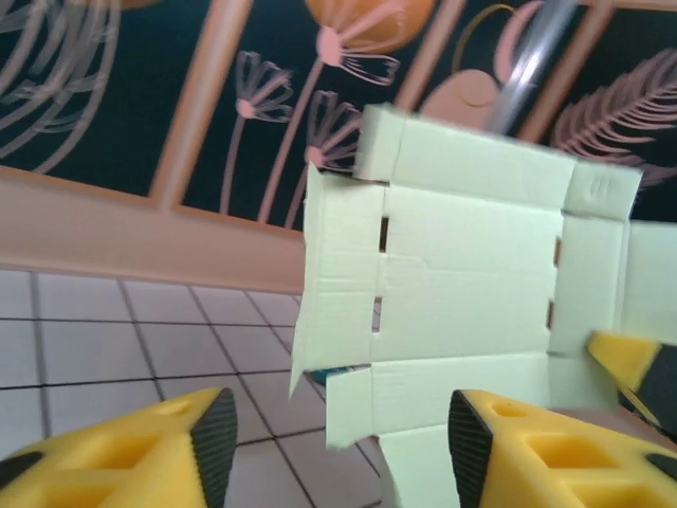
### What's the camera's distance to the spot at pixel (611, 121)?
A. 1.974 m
B. 1.223 m
C. 0.758 m
D. 0.469 m
C

### How far back from the lens is the spot at pixel (272, 75)?
A. 0.986 m
B. 1.625 m
C. 0.598 m
C

### Does the camera see the spot at pixel (237, 224) from a shorter distance than the spot at pixel (99, 105)?
A. No
B. Yes
A

